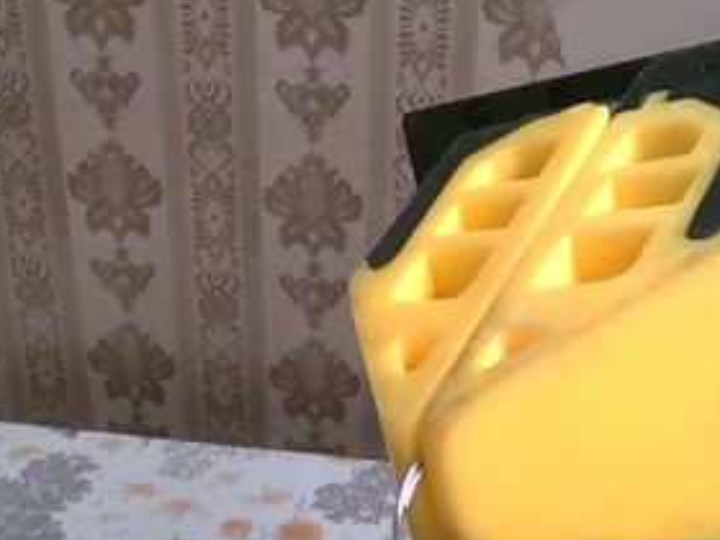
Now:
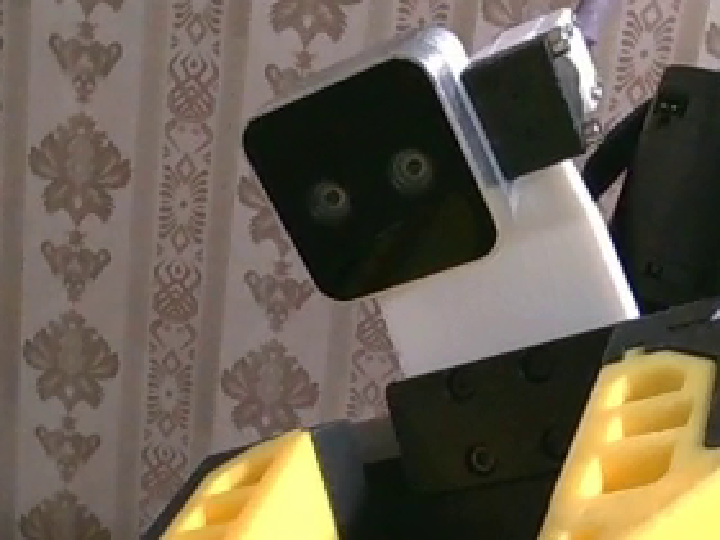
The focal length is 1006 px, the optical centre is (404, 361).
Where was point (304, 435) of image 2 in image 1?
moved
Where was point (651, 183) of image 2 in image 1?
moved
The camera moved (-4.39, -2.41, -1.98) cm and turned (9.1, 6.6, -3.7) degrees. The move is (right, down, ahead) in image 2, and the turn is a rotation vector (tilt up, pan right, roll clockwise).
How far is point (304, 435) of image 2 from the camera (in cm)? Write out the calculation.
In image 1: it moved, so can't triangulate
Depth: about 18.4 cm
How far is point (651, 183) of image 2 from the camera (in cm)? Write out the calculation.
In image 1: it moved, so can't triangulate
Depth: about 25.3 cm
